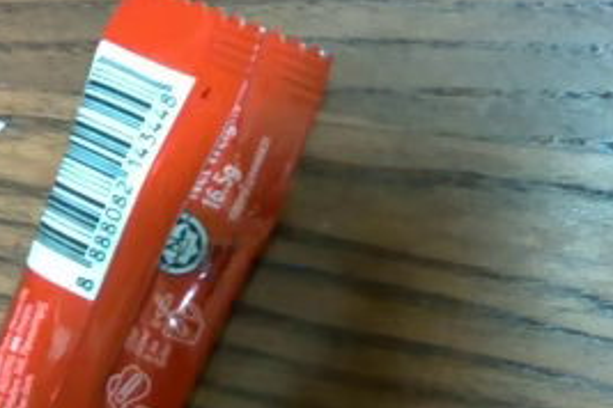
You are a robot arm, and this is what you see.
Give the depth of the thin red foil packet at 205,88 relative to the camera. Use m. The estimated depth of the thin red foil packet at 205,88 from the camera is 0.096 m.
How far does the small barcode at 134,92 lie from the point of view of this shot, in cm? Looking through the camera, the small barcode at 134,92 is about 9.9 cm away.
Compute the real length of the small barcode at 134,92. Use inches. Physically, the small barcode at 134,92 is about 1.3 in in length.
